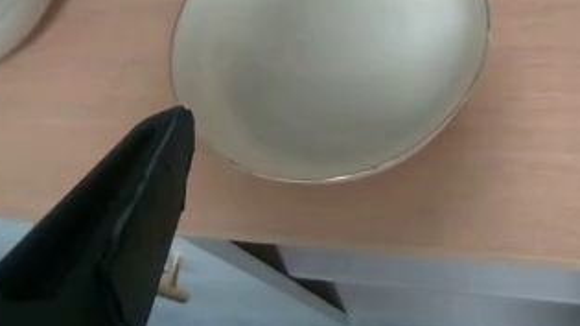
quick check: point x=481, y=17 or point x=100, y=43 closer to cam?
point x=481, y=17
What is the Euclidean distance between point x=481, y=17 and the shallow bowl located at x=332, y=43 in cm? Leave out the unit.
7.0
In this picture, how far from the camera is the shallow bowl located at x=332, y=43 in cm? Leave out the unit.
28.1
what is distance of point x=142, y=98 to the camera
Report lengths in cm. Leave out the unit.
29.5
